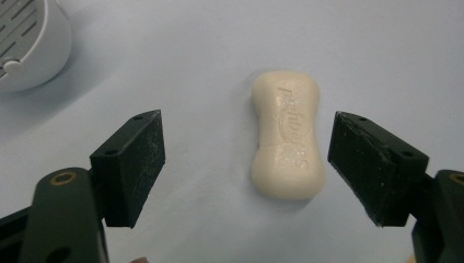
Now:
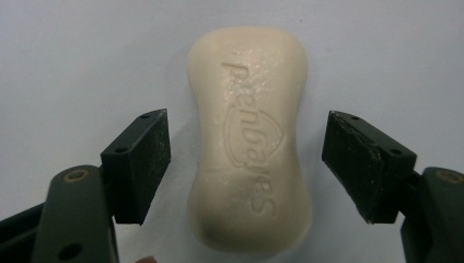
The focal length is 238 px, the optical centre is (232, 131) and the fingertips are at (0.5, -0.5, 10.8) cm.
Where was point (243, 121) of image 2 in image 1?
[290, 118]
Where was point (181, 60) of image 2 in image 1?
[241, 88]
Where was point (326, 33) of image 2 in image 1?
[327, 78]
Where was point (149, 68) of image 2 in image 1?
[220, 92]
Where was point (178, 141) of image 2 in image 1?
[238, 137]
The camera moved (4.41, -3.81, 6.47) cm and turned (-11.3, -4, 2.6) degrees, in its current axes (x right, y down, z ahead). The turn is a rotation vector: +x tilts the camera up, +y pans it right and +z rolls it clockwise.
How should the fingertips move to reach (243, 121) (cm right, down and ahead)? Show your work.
Same point in image 1: (290, 118)
Lens distortion: small
Without the rotation = (290, 118) rotated by (11.3, 4, -2.6) degrees = (308, 66)
Disparity in x = 308 - 243 = 65 px
Pixels from centre = 308 - 232 = 76 px
Depth = (focal length × move right - pixels from centre × move ahead) / disparity = (238 × 4.41 - 76 × 6.47) / 65 = (1049.58 - 491.72) / 65 = 557.86 / 65 = 8.6 cm
Right of the camera = (x - centre x) × depth / focal length = (243 - 232) × 8.6 / 238 = 0.4 cm
Down from the camera = (y - centre y) × depth / focal length = (121 - 131) × 8.6 / 238 = -0.4 cm
Offset = (right, down, depth) - fingertips = (0.4, -0.4, 8.6) - (0.5, -0.5, 10.8) = (-0.1, 0.1, -2.2) cm
Between the fingers? yes
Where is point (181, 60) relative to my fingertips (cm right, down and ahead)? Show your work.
Same point in image 1: (241, 88)
Lens distortion: small
Without the rotation = (241, 88) rotated by (11.3, 4, -2.6) degrees = (256, 36)
Disparity in x = 256 - 181 = 75 px
Pixels from centre = 256 - 232 = 24 px
Depth = (focal length × move right - pixels from centre × move ahead) / disparity = (238 × 4.41 - 24 × 6.47) / 75 = (1049.58 - 155.28) / 75 = 894.3 / 75 = 11.9 cm
Right of the camera = (x - centre x) × depth / focal length = (181 - 232) × 11.9 / 238 = -2.5 cm
Down from the camera = (y - centre y) × depth / focal length = (60 - 131) × 11.9 / 238 = -3.5 cm
Offset = (right, down, depth) - fingertips = (-2.5, -3.5, 11.9) - (0.5, -0.5, 10.8) = (-3.0, -3.0, 1.1) cm
Between the fingers? no
